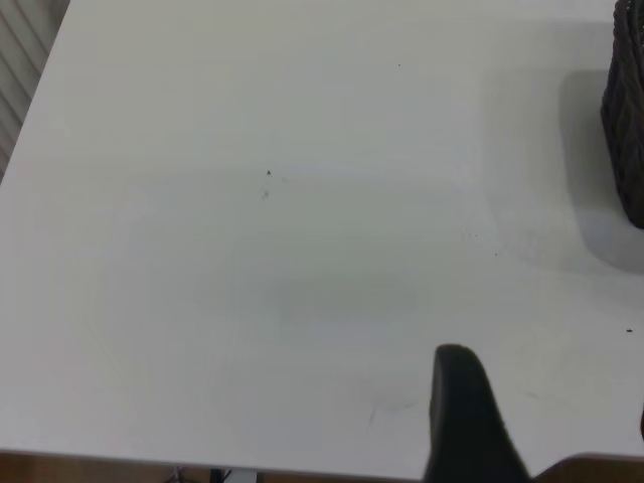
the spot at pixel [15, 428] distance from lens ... 414 mm.
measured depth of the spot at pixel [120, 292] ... 458 mm.
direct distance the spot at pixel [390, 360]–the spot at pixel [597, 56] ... 349 mm.
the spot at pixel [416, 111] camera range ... 537 mm.
